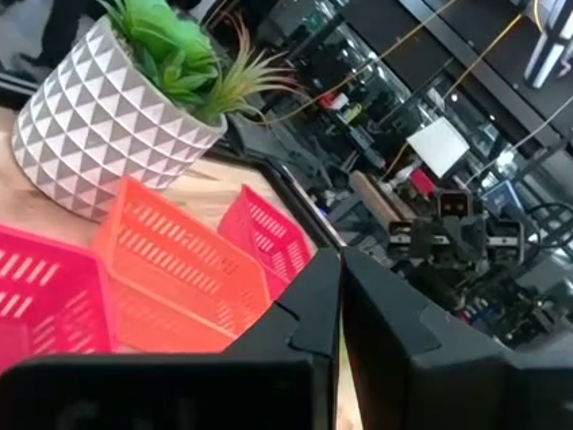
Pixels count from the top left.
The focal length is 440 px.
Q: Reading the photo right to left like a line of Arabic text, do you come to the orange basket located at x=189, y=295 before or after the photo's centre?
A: after
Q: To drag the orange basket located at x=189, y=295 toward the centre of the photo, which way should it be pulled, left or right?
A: right
